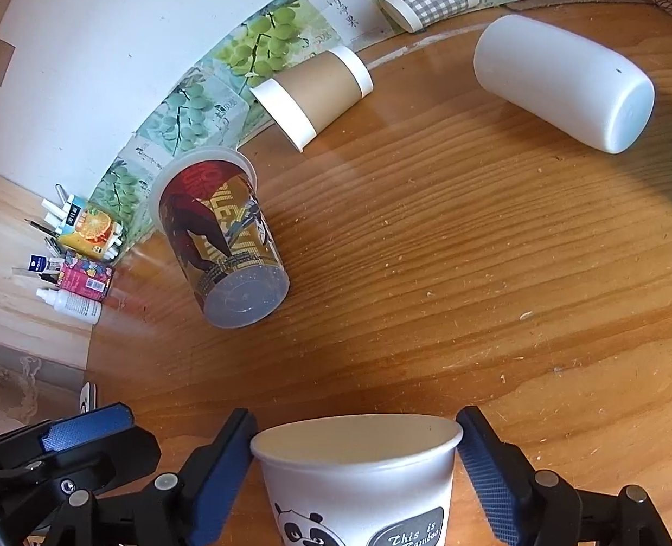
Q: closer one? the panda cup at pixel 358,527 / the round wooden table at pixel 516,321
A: It looks like the panda cup is nearer.
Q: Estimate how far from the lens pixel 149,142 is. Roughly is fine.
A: 43 cm or so.
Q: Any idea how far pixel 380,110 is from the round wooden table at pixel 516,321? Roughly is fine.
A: It's about 19 cm.
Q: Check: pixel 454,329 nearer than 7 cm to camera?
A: no
